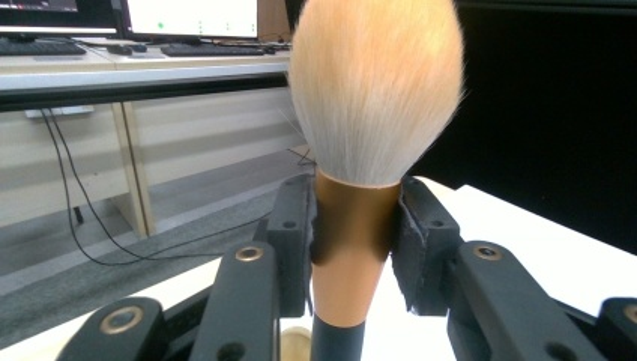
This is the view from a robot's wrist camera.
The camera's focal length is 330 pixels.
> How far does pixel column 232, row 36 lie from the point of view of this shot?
1624mm
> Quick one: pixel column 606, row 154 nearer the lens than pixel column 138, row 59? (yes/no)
Yes
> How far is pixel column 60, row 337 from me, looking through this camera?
305mm
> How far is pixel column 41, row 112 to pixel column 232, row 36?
915mm
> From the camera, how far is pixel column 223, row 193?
1801mm
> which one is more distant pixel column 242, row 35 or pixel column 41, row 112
Pixel column 242, row 35
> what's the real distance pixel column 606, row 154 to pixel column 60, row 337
1285mm
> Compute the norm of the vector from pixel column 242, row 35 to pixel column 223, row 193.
835mm
